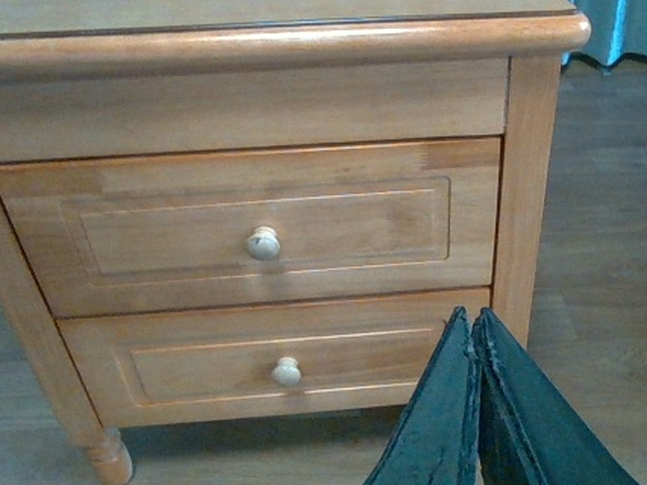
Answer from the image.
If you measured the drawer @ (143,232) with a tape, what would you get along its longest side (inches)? 14.5
